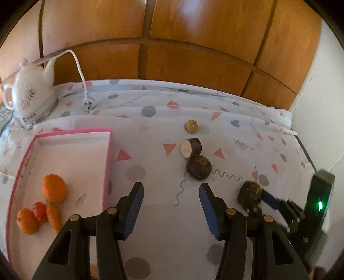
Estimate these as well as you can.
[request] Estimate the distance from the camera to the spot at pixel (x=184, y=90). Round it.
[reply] around 39 centimeters
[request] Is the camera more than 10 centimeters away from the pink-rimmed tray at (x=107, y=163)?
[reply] yes
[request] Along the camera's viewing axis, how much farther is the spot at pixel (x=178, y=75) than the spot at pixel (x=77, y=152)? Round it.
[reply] around 18 centimeters
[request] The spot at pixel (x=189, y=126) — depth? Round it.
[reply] around 27 centimeters
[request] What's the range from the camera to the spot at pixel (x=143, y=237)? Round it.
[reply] around 13 centimeters
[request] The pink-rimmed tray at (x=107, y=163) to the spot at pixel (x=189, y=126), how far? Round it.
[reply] around 18 centimeters
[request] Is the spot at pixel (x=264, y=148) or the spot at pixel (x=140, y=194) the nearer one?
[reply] the spot at pixel (x=140, y=194)
